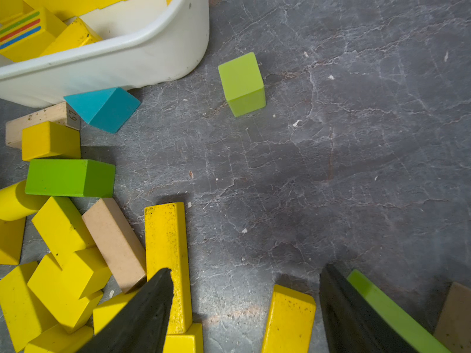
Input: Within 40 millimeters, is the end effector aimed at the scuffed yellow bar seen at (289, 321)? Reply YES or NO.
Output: NO
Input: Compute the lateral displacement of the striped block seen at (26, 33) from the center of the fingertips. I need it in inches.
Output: Laterally, the striped block seen at (26, 33) lies away from the gripper tips by 8.6 inches left.
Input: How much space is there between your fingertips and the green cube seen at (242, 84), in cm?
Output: The distance separating the green cube seen at (242, 84) from the fingertips is 12.4 centimeters.
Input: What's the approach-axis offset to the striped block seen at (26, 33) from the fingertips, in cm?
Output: Along where the gripper points, the separation between its tips and the striped block seen at (26, 33) is 16.8 centimeters.
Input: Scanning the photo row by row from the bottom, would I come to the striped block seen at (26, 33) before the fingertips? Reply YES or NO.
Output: NO.
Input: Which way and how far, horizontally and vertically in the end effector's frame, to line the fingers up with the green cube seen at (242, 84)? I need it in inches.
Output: To center the green cube seen at (242, 84) on the tool axis, the gripper moves 0.1 inches left and 3.0 inches up.
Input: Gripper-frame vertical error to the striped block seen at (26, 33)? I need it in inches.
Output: The up/down offset of the striped block seen at (26, 33) from the tool axis, in gripper coordinates, is 4.5 inches up.
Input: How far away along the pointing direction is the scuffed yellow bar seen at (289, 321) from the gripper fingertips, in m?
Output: In the gripper's forward direction, the gap from the tips to the scuffed yellow bar seen at (289, 321) measures 0.017 meters.
